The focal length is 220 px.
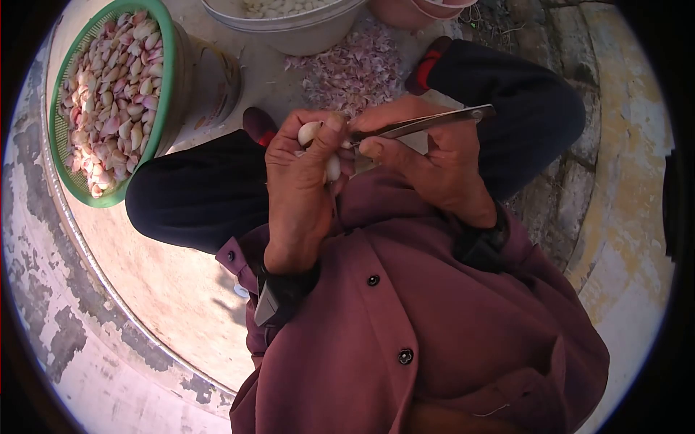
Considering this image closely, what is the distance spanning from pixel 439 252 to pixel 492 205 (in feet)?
0.261

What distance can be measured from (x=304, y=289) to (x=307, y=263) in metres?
0.030

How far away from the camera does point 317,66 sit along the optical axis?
1.751ft

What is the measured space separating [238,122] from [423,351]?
0.680m

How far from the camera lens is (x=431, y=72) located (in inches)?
17.54

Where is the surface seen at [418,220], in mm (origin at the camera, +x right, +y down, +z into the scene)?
(91, 17, 254)

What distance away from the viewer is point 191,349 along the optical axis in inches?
49.61

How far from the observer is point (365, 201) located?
0.995ft

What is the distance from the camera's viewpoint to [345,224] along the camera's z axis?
0.300m

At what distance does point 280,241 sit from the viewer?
188 millimetres

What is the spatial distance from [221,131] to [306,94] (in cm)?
29.6

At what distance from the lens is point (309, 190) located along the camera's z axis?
0.172 m

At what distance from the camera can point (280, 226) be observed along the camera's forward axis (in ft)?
0.596

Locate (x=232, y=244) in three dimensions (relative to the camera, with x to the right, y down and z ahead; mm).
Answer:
(-134, 46, 247)

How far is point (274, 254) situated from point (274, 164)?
0.082 meters

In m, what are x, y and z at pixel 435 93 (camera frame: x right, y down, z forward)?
(0.291, -0.353, 0.583)

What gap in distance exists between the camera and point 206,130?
0.583 meters
